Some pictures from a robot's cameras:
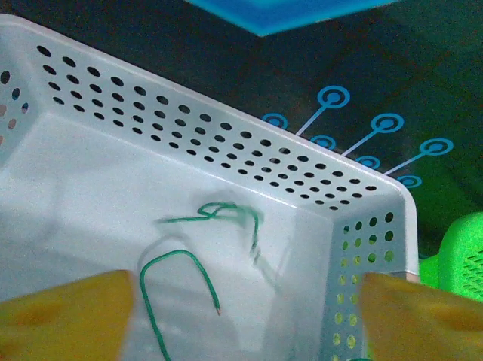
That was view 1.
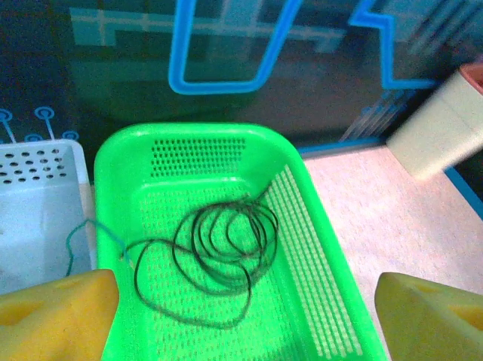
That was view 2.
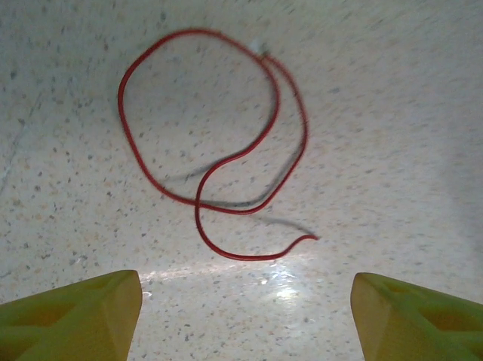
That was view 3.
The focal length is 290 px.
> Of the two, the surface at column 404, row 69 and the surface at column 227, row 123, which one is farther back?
The surface at column 404, row 69
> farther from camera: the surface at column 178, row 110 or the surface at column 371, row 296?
The surface at column 178, row 110
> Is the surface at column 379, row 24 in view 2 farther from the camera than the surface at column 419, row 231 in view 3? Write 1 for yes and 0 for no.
1
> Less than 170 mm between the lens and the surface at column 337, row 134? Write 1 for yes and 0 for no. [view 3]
0
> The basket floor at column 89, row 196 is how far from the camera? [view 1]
217 mm
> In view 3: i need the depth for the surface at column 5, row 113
170 mm
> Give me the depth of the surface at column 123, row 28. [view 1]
157 mm
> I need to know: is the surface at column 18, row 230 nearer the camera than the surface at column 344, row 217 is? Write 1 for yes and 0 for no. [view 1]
1
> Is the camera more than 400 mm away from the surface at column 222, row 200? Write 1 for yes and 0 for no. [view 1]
0
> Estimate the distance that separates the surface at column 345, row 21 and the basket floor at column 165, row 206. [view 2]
339 mm
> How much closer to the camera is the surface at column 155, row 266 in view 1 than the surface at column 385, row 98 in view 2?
337 mm
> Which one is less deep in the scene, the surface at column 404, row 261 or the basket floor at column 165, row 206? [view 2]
The basket floor at column 165, row 206
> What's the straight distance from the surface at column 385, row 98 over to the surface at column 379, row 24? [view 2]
198 mm
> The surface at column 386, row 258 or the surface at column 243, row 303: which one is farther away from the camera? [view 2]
The surface at column 386, row 258
